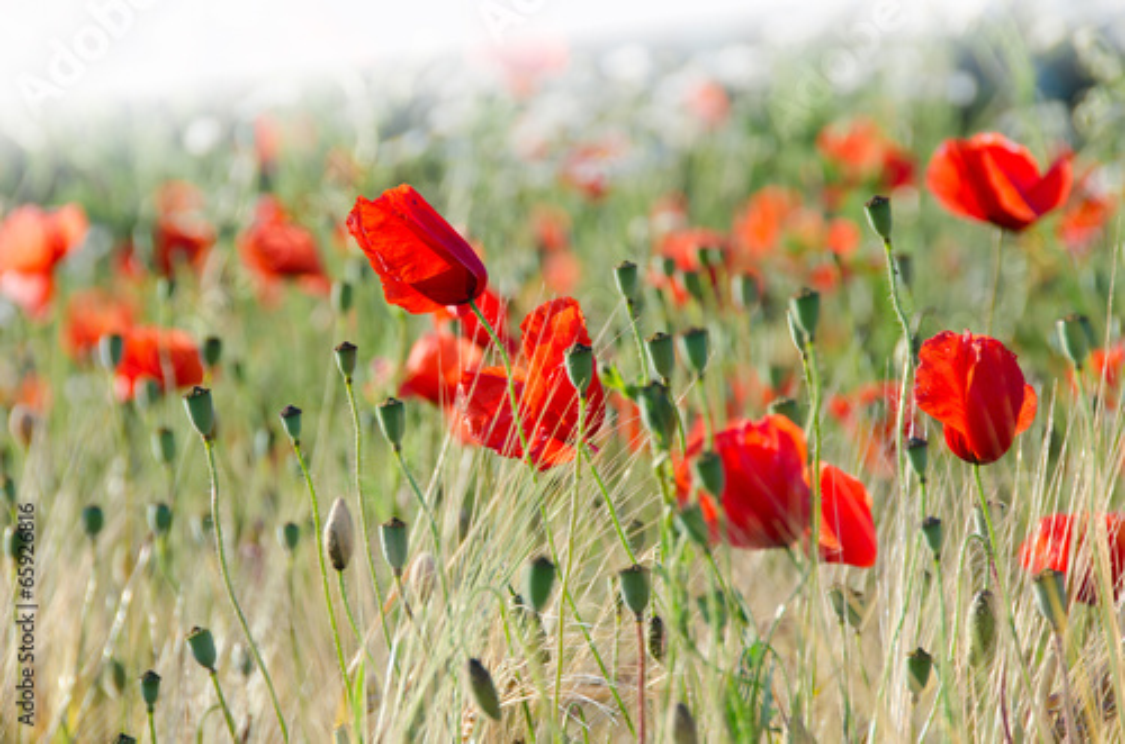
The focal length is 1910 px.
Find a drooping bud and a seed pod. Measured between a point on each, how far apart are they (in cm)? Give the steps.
Drooping bud: pixel (338, 536), depth ≈ 76.3 cm
Seed pod: pixel (982, 628), depth ≈ 71.4 cm
Difference in the image plane ≈ 24.8 cm
Depth difference = 76.3 − 71.4 = 4.9 cm
Distance = √(difference in the image plane² + depth difference²) = √(24.8² + 4.9²) = 25.3 cm
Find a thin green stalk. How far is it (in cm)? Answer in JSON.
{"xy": [363, 513], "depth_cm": 73.6}
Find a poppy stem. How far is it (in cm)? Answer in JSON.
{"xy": [322, 567], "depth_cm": 78.0}
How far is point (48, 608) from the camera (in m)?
0.952
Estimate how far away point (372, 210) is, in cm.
74.7
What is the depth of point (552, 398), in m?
0.758
